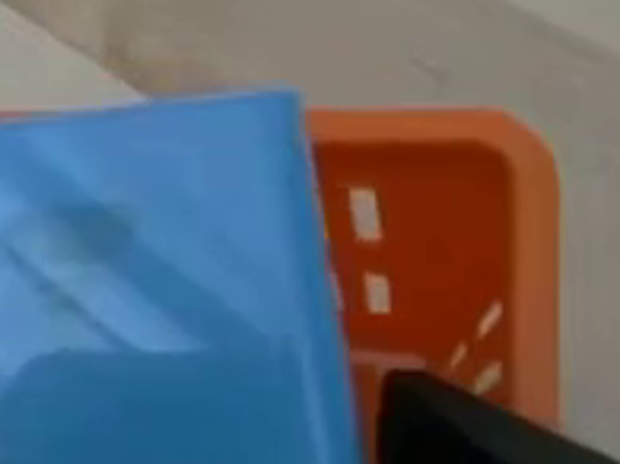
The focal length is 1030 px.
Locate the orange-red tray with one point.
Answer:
[427, 204]

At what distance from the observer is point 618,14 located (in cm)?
18.6

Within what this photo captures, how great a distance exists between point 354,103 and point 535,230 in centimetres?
7.9

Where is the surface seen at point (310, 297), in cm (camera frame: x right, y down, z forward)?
(0.0, 0.6, 9.1)

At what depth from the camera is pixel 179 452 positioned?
0.085 metres

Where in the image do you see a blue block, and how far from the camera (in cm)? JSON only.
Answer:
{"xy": [93, 411], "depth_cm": 8.5}

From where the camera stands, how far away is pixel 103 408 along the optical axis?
0.278 feet

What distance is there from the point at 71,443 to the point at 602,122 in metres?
0.121

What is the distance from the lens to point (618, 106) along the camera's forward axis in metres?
0.181

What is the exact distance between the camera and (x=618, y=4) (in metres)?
0.187

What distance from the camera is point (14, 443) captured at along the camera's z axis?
0.083 m

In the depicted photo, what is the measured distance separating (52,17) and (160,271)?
0.128m

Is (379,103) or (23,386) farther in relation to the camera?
(379,103)

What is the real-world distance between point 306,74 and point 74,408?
115 mm

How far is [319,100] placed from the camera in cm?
18.8

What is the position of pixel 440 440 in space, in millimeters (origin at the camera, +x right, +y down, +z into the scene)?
(11, 19, 98)

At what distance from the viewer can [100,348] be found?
3.39 inches
